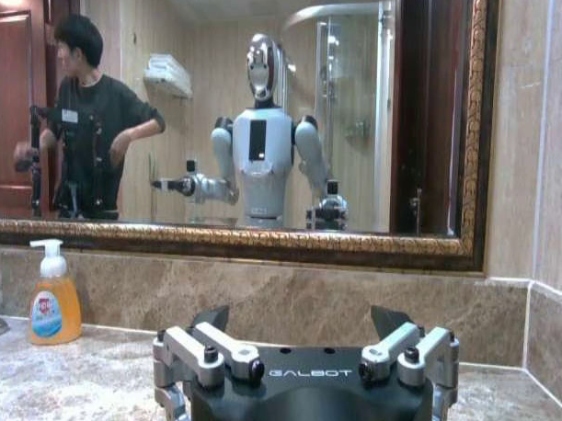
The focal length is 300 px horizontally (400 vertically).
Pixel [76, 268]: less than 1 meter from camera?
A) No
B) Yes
B) Yes
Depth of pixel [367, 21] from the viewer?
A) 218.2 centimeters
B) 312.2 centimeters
A) 218.2 centimeters
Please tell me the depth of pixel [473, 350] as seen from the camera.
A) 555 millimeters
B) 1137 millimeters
A) 555 millimeters
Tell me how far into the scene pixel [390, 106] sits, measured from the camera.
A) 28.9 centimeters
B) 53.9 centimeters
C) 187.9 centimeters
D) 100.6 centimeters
C) 187.9 centimeters
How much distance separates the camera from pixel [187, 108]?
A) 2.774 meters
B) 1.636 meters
A) 2.774 meters
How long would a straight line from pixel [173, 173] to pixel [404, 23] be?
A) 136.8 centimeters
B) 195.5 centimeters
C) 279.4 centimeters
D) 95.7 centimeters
B) 195.5 centimeters
